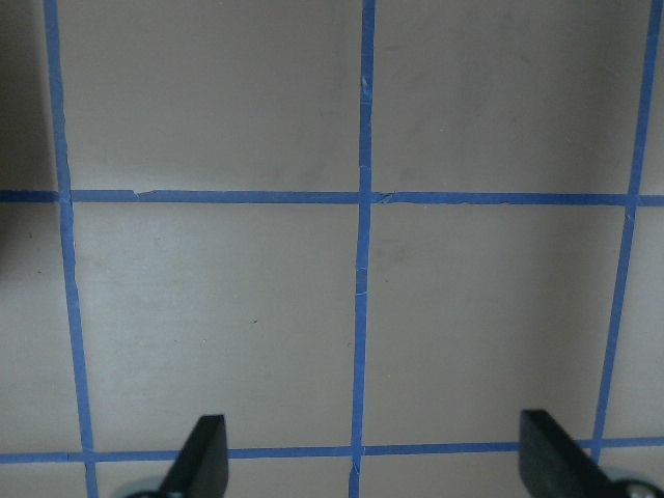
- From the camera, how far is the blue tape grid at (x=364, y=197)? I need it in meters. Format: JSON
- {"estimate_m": 0.420}
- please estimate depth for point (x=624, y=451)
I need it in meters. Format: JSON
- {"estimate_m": 0.488}
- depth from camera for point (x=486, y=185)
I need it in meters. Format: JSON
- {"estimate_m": 0.424}
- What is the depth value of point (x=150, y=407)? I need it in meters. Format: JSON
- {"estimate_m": 0.446}
